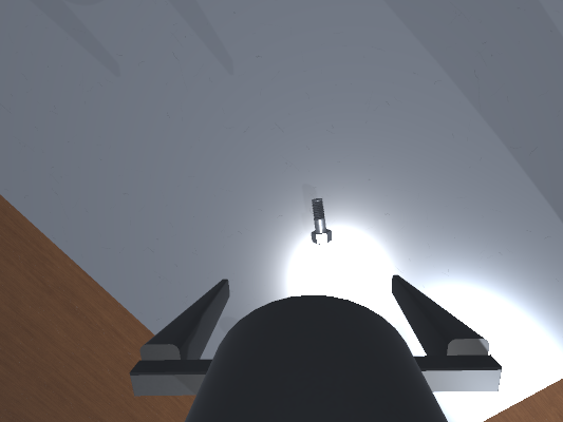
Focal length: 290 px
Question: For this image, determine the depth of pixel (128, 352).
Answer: Approximately 133.6 cm.

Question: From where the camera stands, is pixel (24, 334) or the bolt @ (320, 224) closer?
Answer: The bolt @ (320, 224).

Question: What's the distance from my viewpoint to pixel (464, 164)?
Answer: Approximately 22.9 cm.

